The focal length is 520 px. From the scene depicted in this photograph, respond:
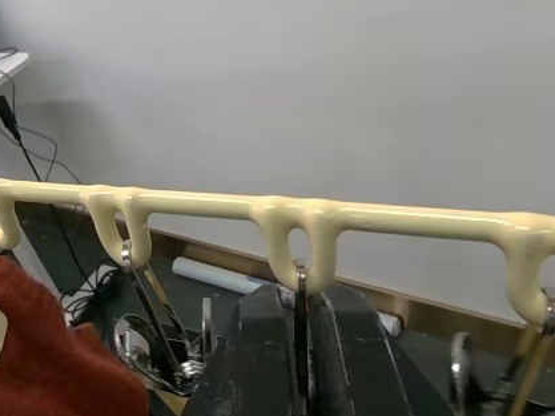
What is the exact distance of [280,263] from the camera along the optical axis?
10.4cm

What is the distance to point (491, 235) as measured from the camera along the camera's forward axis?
0.093m

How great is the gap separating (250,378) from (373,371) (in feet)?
0.053

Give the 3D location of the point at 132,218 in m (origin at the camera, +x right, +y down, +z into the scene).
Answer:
(-0.032, 0.002, 0.113)

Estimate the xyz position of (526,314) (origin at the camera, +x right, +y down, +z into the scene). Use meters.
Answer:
(0.049, 0.021, 0.104)

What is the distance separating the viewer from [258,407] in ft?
0.200

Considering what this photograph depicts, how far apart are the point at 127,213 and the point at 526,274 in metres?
0.081

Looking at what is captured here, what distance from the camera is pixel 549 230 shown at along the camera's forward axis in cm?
9.0

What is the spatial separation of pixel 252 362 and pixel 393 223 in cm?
4.2

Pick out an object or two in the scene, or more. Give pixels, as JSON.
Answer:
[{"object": "clip hanger", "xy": [382, 219]}]

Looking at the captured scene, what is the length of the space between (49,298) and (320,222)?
3.90 inches

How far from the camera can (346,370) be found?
6.8 centimetres

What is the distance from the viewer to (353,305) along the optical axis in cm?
8.4

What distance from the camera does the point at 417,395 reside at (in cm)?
6.6

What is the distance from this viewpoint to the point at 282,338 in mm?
74
